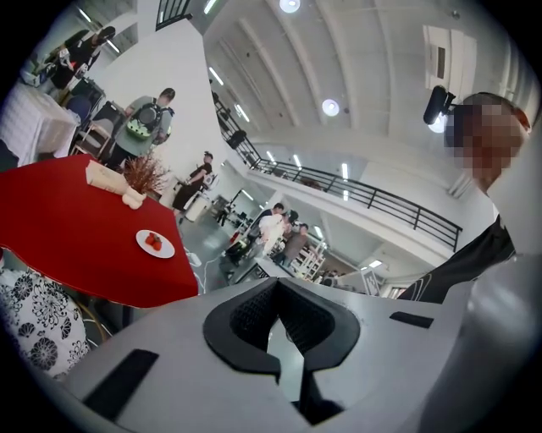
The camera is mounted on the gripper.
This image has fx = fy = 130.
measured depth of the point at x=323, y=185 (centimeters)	394
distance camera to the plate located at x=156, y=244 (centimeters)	34
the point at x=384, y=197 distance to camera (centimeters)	268
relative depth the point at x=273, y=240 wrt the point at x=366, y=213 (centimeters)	-67
